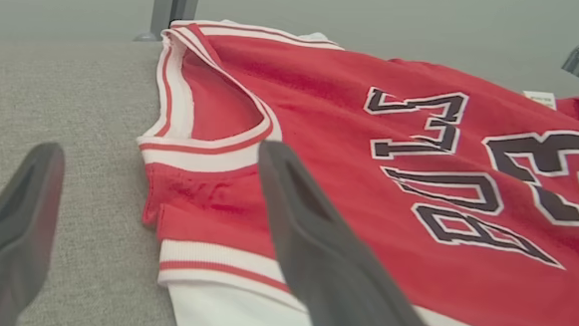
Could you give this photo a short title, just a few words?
Red jersey on grey surface
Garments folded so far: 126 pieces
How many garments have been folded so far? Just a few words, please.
126 pieces
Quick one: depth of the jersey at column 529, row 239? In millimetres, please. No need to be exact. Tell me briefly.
I'd say 299 mm.
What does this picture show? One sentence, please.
A red sleeveless sports jersey with striped trim and black-and-white lettering lies on a grey surface, with dark gripper fingers in the foreground.
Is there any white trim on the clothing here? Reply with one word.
Yes
